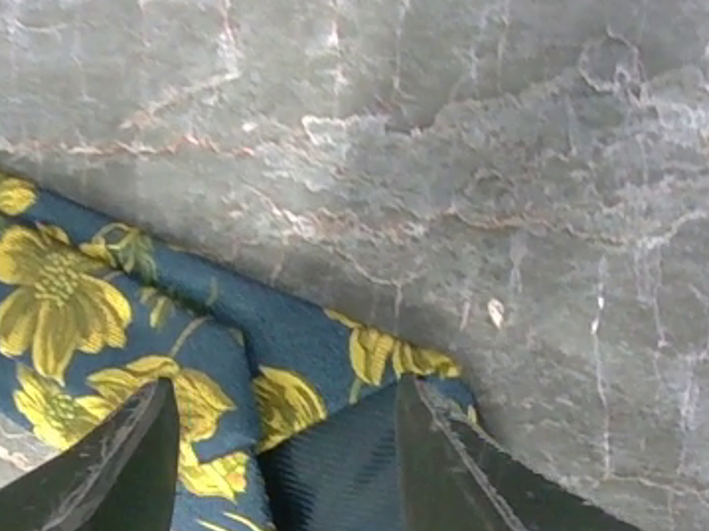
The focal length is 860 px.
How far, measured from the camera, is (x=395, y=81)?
184 millimetres

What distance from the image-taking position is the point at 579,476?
170 mm

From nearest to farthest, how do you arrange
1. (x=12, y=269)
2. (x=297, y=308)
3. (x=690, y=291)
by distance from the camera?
(x=690, y=291)
(x=297, y=308)
(x=12, y=269)

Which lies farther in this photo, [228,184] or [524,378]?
[228,184]

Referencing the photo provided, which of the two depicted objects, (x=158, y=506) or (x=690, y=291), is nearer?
(x=158, y=506)

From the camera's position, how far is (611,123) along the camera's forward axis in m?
0.17

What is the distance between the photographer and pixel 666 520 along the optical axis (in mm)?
164

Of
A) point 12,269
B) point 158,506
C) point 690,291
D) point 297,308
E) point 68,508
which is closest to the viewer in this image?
point 68,508

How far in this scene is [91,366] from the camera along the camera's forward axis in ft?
0.65

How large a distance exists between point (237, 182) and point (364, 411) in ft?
0.20

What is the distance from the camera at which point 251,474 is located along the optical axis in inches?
7.25

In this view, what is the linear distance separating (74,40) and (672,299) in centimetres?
15.7

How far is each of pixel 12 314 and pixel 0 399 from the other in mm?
27

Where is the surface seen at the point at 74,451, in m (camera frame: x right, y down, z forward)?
(-0.035, 0.023, 0.105)

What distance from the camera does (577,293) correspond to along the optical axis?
0.558ft

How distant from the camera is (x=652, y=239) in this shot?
16.5 cm

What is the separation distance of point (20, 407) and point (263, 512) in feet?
0.25

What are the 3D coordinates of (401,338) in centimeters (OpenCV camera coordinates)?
(1.0, 1.6, 18.4)

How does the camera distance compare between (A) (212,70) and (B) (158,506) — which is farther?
(A) (212,70)

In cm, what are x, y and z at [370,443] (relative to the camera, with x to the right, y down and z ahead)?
(0.3, 3.8, 18.0)

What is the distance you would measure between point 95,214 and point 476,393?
0.10 m

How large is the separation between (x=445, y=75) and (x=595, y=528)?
0.378 feet

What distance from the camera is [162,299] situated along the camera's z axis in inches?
7.65
